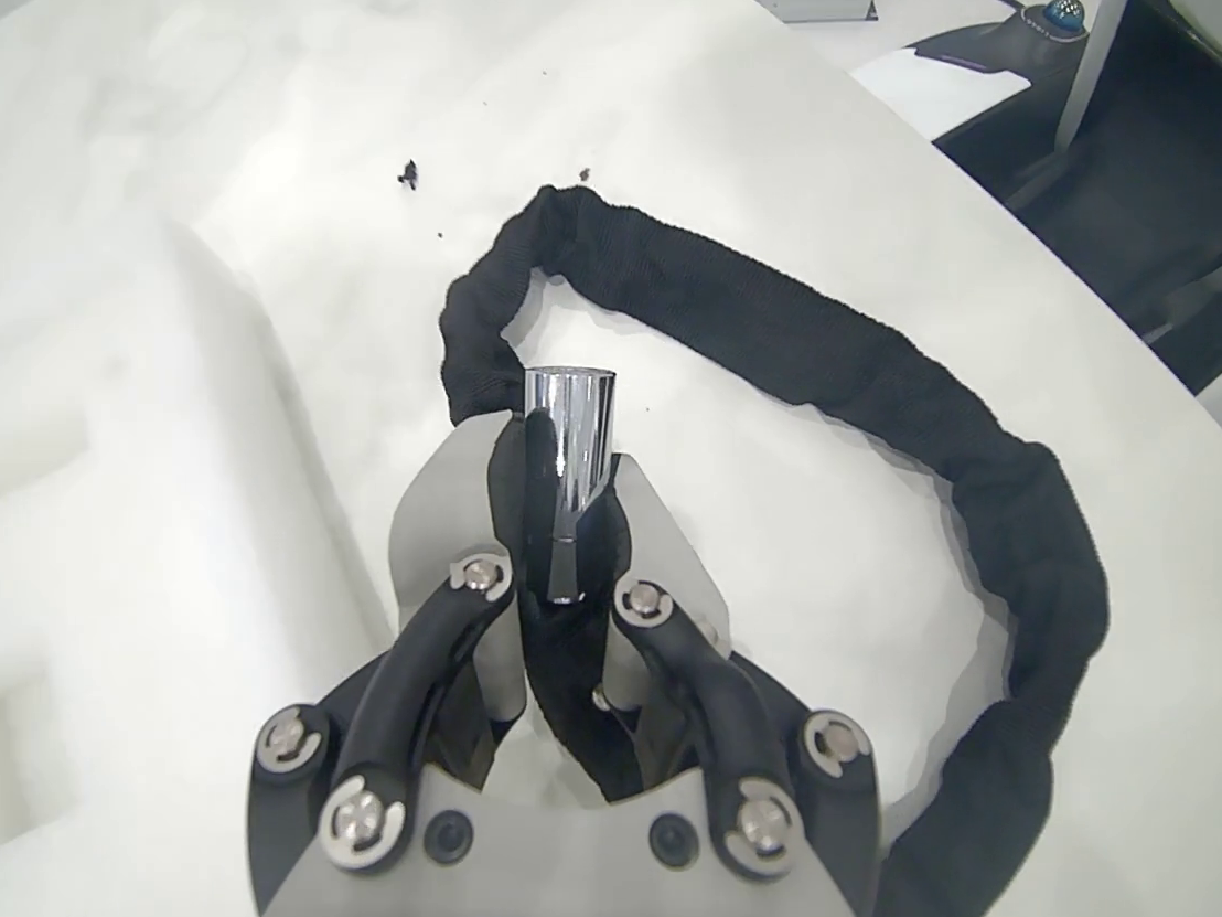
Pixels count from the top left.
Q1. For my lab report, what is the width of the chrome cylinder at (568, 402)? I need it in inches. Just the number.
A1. 0.7

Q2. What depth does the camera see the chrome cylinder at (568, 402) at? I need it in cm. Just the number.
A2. 11.2

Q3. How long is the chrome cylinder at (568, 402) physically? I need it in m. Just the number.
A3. 0.049

